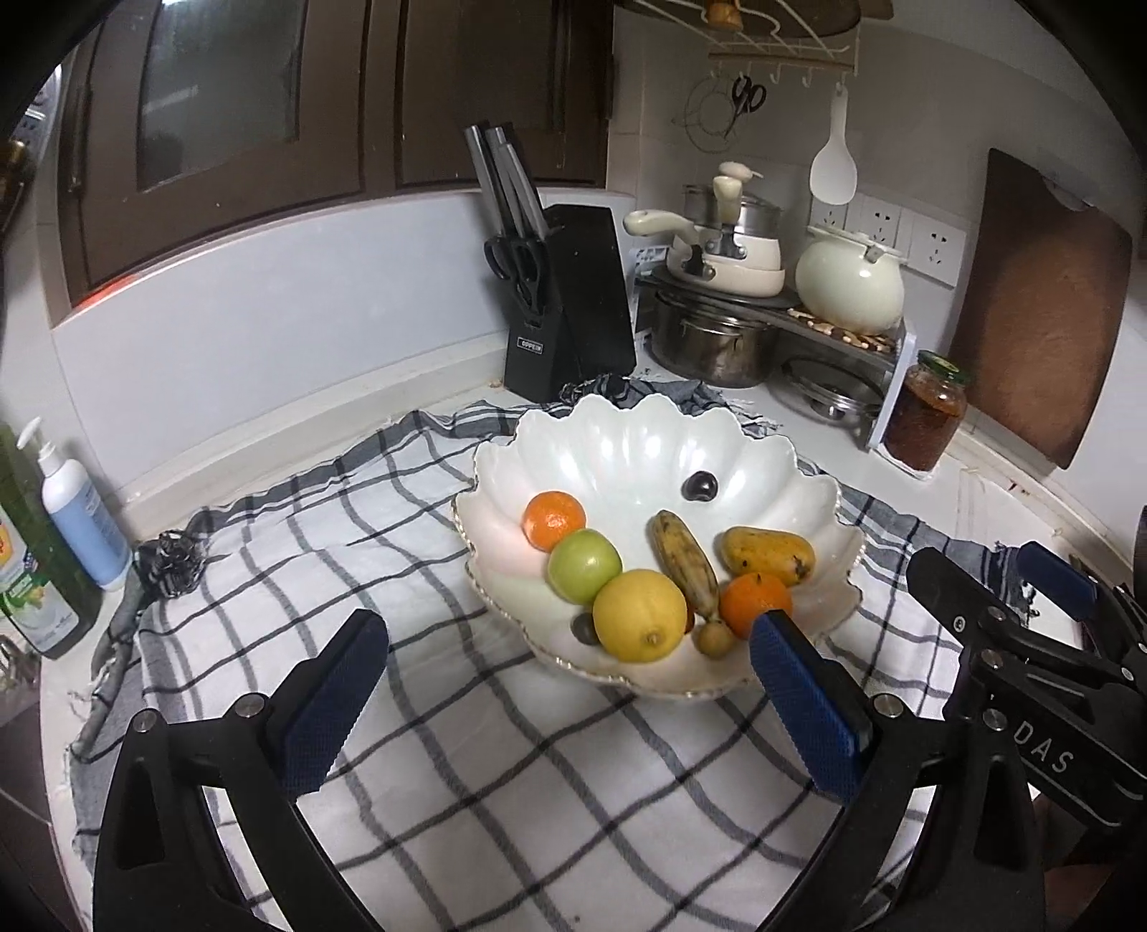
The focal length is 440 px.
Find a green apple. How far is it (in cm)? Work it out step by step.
Position in the image: (583, 561)
Edges: (556, 592), (607, 540)
Apparent span = √((607 − 556)² + (592 − 540)²) = 73 px
Real span ≈ 4.6 cm
Depth = focal length × real span ÷ apparent span = 440 × 4.6 ÷ 73 = 27.7 cm
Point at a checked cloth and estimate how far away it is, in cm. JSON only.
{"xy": [495, 791], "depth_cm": 19.6}
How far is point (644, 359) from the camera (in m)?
0.652
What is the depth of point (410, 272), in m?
0.426
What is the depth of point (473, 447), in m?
0.445
